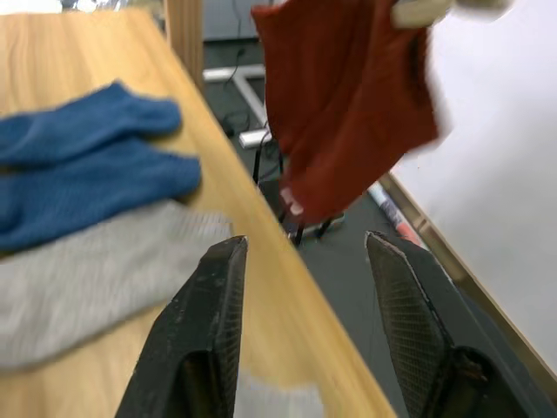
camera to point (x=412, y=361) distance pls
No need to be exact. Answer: I'd estimate 71 mm.
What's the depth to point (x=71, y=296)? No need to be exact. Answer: The depth is 232 mm.
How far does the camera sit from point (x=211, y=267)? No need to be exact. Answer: I'd say 78 mm.
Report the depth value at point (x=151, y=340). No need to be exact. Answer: Around 62 mm.
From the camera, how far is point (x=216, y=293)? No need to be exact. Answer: It's about 70 mm away.
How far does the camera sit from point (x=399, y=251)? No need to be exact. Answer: 82 mm from the camera.
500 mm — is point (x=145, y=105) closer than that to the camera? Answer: Yep.
